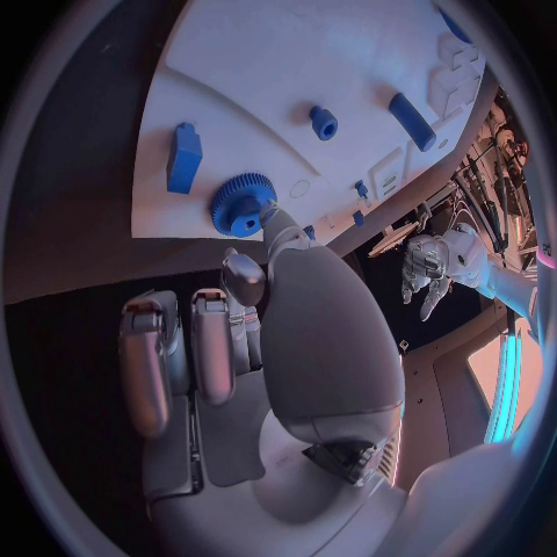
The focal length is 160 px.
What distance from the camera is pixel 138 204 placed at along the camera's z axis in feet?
0.274

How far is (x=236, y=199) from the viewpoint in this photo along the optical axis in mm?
112

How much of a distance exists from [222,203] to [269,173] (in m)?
0.044

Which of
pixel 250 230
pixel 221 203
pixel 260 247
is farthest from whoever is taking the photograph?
pixel 260 247

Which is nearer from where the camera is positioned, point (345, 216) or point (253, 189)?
point (253, 189)

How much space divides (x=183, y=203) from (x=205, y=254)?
0.300ft

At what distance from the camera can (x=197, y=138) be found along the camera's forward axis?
5.8cm

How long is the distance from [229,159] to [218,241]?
99 mm

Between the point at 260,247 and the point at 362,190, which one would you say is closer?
the point at 362,190

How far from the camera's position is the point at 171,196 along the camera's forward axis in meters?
0.095

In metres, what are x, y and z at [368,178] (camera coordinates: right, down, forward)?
(0.130, -0.110, 0.176)

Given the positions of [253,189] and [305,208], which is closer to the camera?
[253,189]

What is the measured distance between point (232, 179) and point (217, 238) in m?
0.077

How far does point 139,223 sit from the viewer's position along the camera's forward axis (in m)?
0.097

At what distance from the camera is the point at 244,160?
99mm

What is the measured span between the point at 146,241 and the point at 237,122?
11.8 centimetres

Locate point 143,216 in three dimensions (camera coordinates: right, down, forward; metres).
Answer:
(-0.103, -0.039, 0.094)

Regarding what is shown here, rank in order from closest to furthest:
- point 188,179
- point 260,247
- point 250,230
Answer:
point 188,179 < point 250,230 < point 260,247

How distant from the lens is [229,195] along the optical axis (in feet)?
0.351

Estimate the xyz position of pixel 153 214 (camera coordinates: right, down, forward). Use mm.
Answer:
(-95, -40, 98)

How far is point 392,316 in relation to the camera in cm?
210.8

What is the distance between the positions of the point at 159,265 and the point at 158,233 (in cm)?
5.6

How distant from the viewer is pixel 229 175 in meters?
0.105
